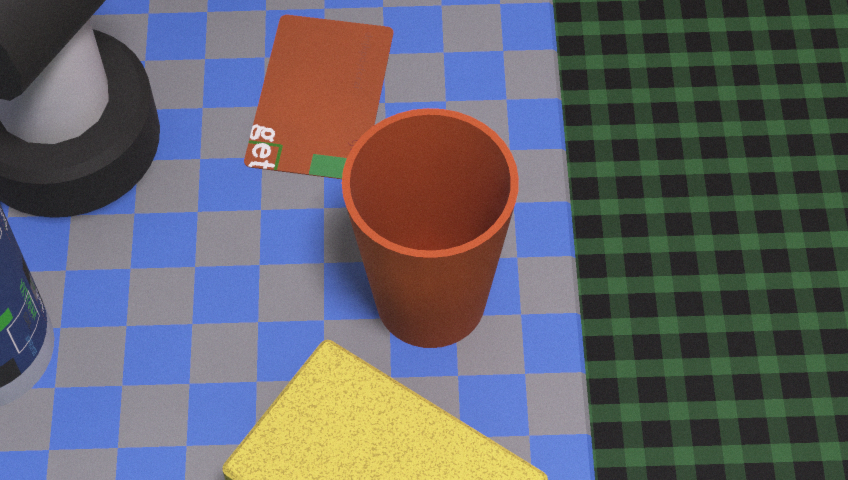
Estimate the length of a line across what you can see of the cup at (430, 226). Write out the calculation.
True span ≈ 6.1 cm
Edges: (359, 248), (515, 201)
Span in the image = √((515 − 359)² + (248 − 201)²) = 163 px
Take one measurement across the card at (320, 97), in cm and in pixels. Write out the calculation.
True span ≈ 5.4 cm
Edges: (263, 85), (377, 109)
Span in the image = √((377 − 263)² + (109 − 85)²) = 116 px
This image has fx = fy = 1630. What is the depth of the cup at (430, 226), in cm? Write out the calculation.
Depth = focal length × true span ÷ span in the image = 1630 × 6.1 ÷ 163 = 61.0 cm
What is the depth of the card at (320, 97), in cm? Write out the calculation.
Depth = focal length × true span ÷ span in the image = 1630 × 5.4 ÷ 116 = 75.9 cm
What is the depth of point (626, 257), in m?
1.437
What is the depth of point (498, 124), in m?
0.733
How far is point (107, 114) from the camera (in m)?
0.695
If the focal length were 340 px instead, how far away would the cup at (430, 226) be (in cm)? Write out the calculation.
Depth = focal length × true span ÷ span in the image = 340 × 6.1 ÷ 163 = 12.7 cm
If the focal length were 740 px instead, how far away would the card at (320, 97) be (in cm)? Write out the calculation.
Depth = focal length × true span ÷ span in the image = 740 × 5.4 ÷ 116 = 34.4 cm
